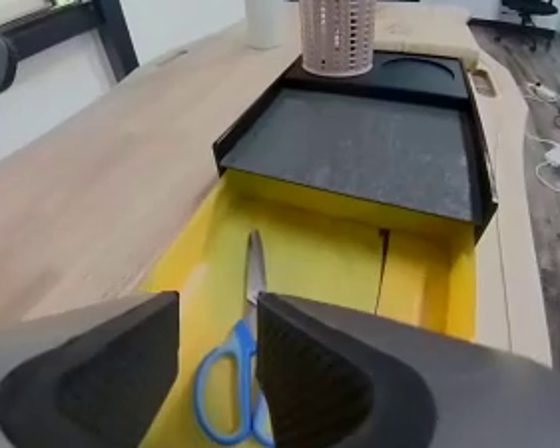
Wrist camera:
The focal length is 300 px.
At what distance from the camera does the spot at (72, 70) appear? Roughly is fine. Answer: 717 millimeters.
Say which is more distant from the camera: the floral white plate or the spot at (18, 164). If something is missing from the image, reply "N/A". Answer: N/A
